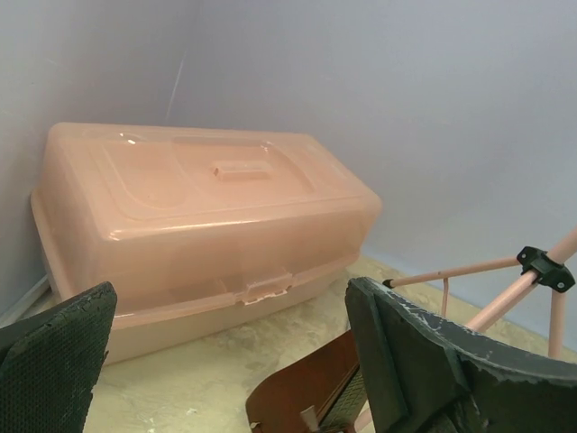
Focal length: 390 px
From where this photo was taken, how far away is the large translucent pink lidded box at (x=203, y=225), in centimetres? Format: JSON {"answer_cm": 36.1}
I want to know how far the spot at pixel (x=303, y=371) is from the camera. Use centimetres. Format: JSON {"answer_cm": 38.8}
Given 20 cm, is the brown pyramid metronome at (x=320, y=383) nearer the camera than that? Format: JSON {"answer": false}
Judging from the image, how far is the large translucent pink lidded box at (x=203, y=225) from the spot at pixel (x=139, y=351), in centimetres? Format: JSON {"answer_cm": 19.0}
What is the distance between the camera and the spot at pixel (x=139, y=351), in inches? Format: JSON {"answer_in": 17.2}
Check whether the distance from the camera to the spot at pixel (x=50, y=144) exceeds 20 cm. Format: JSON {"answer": true}
